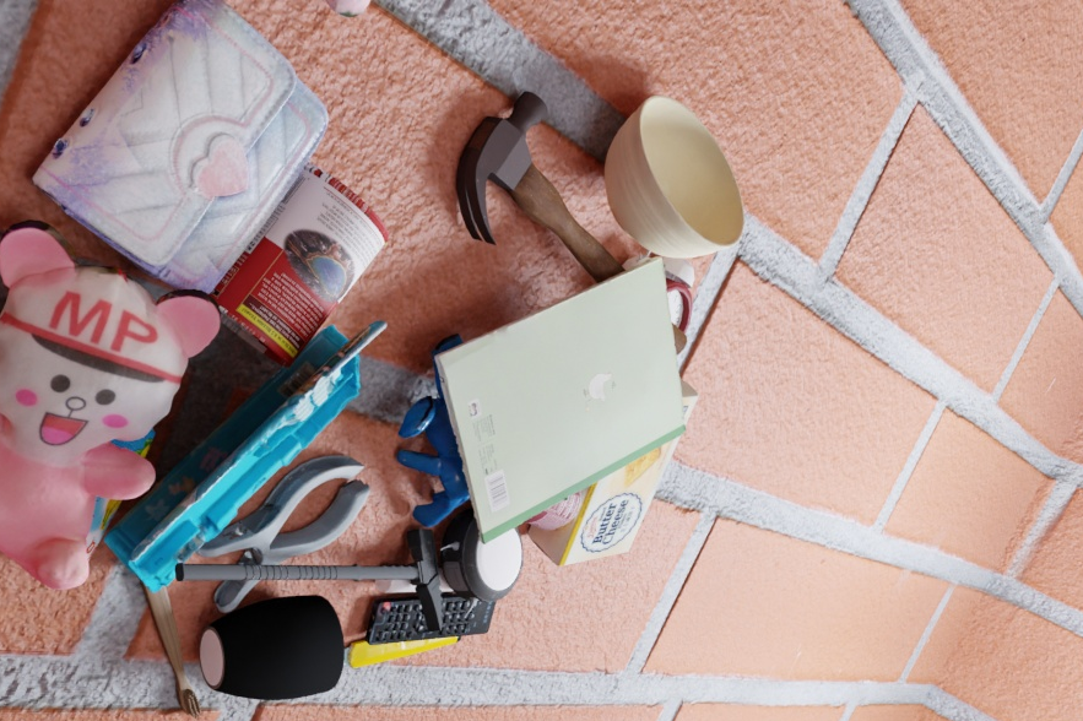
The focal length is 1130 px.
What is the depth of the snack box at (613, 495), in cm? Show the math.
Opposite edges: (533, 542), (697, 392)
Physical size parallel to the image plane: about 22.6 cm
Size in pixels = sqrt((697 - 533)^2 + (542 - 392)^2) = 222 px
Depth = focal length * physical size / size in pixels = 1130 * 22.6 / 222 = 115.0 cm
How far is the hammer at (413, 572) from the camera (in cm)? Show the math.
Opposite edges: (177, 565), (441, 617)
Physical size parallel to the image plane: about 22.0 cm
Size in pixels = sqrt((441 - 177)^2 + (617 - 565)^2) = 269 px
Depth = focal length * physical size / size in pixels = 1130 * 22.0 / 269 = 92.4 cm
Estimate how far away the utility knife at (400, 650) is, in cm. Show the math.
Opposite edges: (346, 661), (457, 637)
Physical size parallel to the image plane: about 11.1 cm
Size in pixels = sqrt((457 - 346)^2 + (661 - 637)^2) = 114 px
Depth = focal length * physical size / size in pixels = 1130 * 11.1 / 114 = 110.0 cm
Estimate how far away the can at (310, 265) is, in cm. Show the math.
Opposite edges: (356, 193), (247, 340)
Physical size parallel to the image plane: about 12.7 cm
Size in pixels = sqrt((356 - 247)^2 + (340 - 193)^2) = 183 px
Depth = focal length * physical size / size in pixels = 1130 * 12.7 / 183 = 78.4 cm
